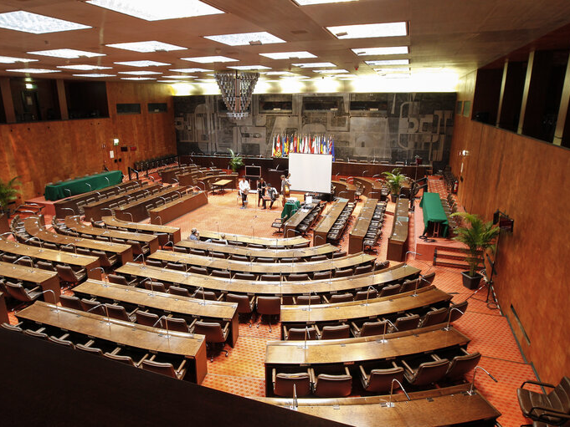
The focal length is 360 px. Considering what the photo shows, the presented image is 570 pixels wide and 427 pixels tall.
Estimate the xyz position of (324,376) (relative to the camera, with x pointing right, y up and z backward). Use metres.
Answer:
(0.59, -2.46, -5.41)

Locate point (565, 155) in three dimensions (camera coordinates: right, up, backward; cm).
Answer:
(494, 103, -650)

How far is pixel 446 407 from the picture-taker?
15.8 feet

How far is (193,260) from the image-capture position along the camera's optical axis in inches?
403

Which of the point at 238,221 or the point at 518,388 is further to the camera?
the point at 238,221

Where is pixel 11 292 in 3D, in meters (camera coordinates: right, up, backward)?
(-6.80, -1.98, -8.61)

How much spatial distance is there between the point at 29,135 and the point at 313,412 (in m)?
21.1

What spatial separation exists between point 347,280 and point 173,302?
422cm

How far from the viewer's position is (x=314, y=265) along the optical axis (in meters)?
10.1

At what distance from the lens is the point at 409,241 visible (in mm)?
13944

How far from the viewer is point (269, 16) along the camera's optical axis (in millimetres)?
5843

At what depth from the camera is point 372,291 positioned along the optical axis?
8499mm

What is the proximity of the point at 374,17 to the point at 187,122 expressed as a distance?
27423 mm

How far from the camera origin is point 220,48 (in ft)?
30.0

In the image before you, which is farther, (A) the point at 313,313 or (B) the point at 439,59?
(B) the point at 439,59

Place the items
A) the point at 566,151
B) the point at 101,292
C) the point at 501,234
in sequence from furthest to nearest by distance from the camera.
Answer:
the point at 501,234 → the point at 101,292 → the point at 566,151

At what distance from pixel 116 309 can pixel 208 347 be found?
2.09 metres

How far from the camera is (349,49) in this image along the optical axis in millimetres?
9975

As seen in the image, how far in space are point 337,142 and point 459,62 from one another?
1382 cm

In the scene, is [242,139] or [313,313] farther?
[242,139]

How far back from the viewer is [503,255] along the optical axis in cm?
956

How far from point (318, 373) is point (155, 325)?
11.2 feet

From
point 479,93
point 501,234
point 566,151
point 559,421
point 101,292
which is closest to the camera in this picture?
point 559,421
